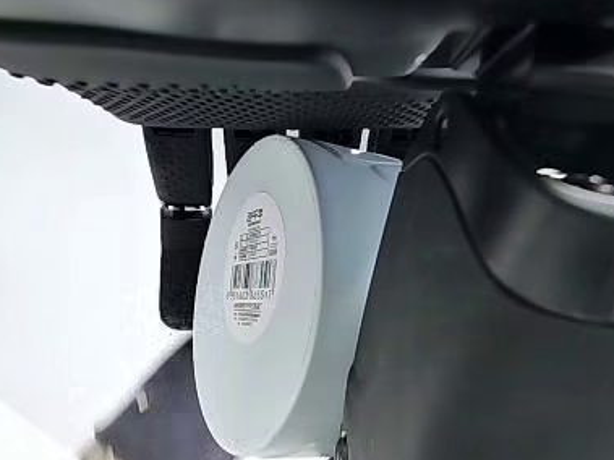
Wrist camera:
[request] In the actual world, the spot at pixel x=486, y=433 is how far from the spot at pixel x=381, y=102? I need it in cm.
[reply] Just about 5.4 cm.
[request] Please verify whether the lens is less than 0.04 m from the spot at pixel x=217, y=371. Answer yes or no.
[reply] No.
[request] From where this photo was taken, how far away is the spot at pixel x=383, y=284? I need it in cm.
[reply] Its depth is about 7.0 cm.
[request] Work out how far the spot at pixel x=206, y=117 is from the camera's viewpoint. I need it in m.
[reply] Somewhere near 0.096 m.
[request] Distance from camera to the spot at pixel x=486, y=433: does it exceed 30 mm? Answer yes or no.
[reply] Yes.
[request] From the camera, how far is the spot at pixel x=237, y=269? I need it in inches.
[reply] Estimated at 4.2 in.
